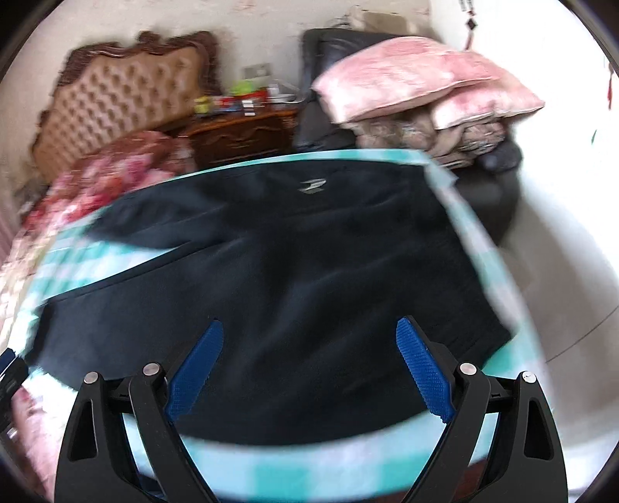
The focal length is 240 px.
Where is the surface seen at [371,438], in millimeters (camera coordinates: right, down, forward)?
(53, 158, 157)

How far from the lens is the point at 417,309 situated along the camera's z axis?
21.9 centimetres

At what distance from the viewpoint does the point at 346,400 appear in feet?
0.571

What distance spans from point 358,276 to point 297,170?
275 millimetres

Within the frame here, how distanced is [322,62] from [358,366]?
1.268m

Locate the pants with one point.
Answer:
[293,279]

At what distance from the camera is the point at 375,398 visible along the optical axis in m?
0.172

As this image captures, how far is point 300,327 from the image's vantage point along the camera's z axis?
0.225m

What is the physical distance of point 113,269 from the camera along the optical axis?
336 millimetres

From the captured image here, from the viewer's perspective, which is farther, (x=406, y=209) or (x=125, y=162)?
(x=125, y=162)

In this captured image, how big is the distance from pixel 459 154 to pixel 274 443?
3.059 ft

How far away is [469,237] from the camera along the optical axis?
0.300 m

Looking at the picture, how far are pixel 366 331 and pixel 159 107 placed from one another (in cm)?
166.2

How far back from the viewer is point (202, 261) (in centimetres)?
30.0

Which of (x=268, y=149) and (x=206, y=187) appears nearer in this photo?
(x=206, y=187)

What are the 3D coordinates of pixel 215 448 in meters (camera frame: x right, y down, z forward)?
(-0.090, 0.181, 0.155)

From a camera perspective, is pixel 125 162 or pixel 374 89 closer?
pixel 374 89

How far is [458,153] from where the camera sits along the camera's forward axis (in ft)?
2.200
